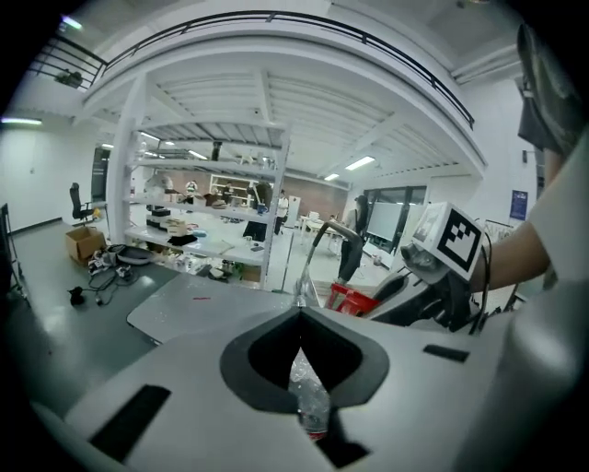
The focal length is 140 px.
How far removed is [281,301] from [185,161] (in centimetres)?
150.0

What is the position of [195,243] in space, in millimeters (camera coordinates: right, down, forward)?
(-1106, 52, 1306)

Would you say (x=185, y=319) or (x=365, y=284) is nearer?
(x=185, y=319)

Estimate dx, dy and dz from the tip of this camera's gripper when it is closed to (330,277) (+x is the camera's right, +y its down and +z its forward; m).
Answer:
(0.625, 0.680, 2.483)

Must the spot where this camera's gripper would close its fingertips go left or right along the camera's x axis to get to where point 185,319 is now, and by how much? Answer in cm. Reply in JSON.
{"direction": "left", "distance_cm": 66.4}

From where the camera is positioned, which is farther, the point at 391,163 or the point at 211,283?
the point at 391,163

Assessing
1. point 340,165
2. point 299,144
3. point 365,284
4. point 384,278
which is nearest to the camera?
point 365,284

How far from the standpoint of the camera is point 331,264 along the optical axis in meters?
3.25

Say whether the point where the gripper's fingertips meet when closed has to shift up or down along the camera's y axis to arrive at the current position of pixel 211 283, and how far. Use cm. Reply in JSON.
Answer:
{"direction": "down", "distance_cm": 30.6}

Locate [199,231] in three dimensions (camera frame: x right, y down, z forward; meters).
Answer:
(-1.255, -0.091, 1.554)

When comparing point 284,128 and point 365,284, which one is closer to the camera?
point 284,128

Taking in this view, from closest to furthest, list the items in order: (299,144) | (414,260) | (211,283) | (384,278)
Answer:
(414,260), (211,283), (384,278), (299,144)

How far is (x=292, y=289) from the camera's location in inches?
78.87

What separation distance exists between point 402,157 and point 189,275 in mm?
4291

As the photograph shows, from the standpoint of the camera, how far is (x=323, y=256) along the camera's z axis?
143.26 inches

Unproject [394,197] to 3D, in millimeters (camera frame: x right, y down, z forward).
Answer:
(3196, -1371, 3988)

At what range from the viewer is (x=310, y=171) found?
15.694ft

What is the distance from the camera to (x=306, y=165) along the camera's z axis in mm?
4837

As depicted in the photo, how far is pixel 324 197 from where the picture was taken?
202.49 inches

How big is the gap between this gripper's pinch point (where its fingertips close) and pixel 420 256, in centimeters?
15.5

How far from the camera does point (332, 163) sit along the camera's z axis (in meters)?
4.27

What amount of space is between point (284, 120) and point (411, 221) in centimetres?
342.9

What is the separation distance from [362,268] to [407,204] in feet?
7.93

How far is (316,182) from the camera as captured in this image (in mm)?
5014

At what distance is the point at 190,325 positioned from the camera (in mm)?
591

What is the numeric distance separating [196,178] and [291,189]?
4119mm

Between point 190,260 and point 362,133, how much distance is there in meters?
3.67
